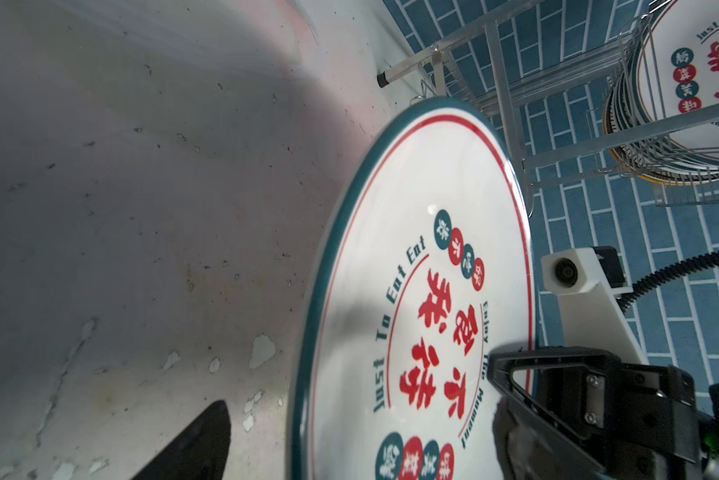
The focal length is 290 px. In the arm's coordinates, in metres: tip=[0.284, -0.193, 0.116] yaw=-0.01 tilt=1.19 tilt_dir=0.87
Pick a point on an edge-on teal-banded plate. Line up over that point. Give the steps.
Edge-on teal-banded plate: pixel (422, 292)
Going straight down, the gripper lands at: (187, 382)
Error right in the picture: about 0.049 m
Error up in the picture: about 0.038 m
Picture right, in the arm's axes = (cos(yaw), sin(yaw)) = (cos(-0.01), sin(-0.01)) = (1.000, -0.010)
Picture up, in the arm's axes = (-sin(yaw), cos(yaw)) = (0.010, 1.000)
Move = error right * picture right + error up * picture up = 0.049 * (1.000, -0.010) + 0.038 * (0.010, 1.000) = (0.049, 0.038) m
Goal = tip + move = (0.284, -0.193) + (0.049, 0.038) = (0.333, -0.155) m
Distance to move = sqrt(0.049^2 + 0.038^2) = 0.062 m
Lined up before moving (within 0.02 m)? 0.062 >= 0.02, so no
